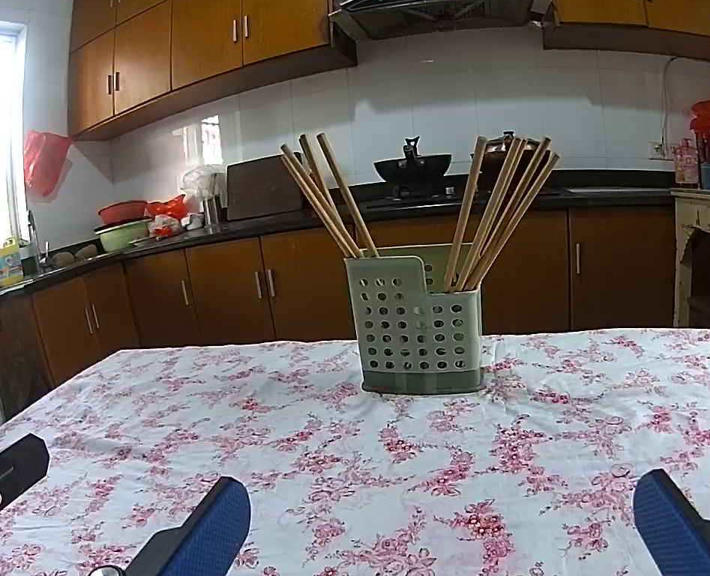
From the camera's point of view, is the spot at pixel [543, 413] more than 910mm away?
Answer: no
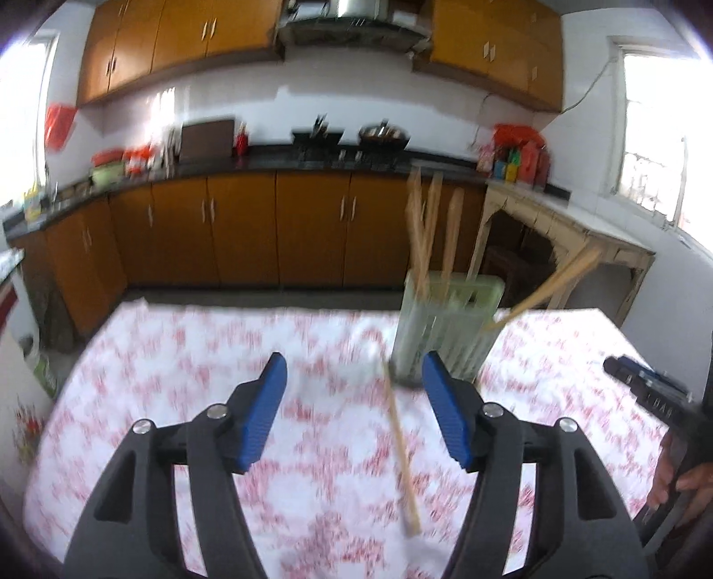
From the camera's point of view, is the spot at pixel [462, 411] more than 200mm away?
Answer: no
